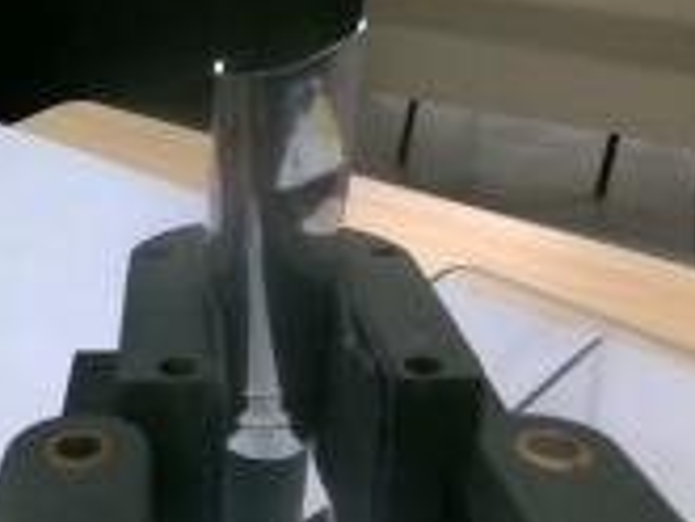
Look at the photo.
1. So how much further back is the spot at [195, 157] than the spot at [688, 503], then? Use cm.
29.1 centimetres
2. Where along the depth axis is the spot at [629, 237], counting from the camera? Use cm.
173.4 centimetres
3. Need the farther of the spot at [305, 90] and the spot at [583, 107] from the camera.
the spot at [583, 107]
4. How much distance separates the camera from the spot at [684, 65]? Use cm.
144.3 centimetres
